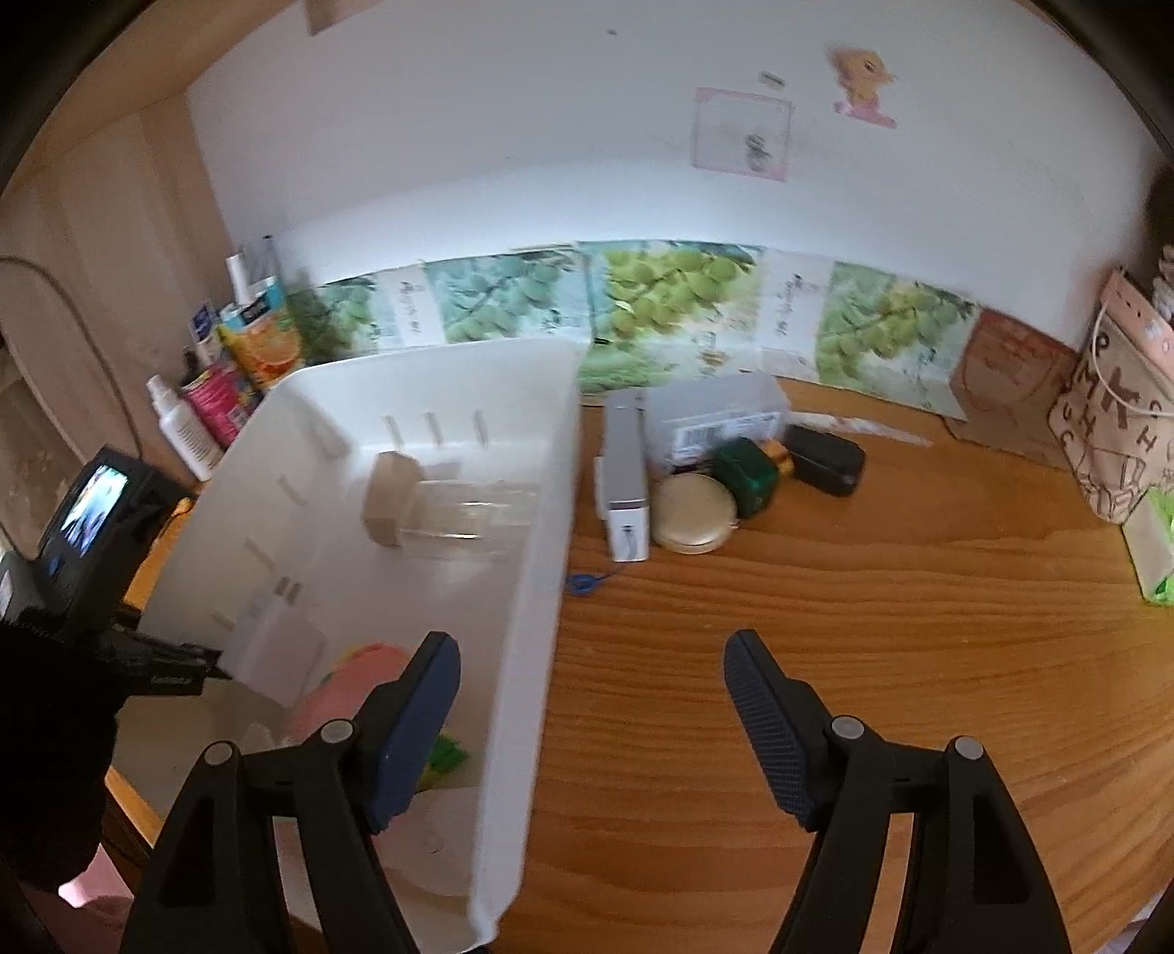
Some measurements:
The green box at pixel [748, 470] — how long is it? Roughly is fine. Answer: 46 mm
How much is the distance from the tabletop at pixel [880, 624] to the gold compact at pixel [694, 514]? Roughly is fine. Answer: 132 mm
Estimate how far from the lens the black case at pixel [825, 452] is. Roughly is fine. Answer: 271 mm
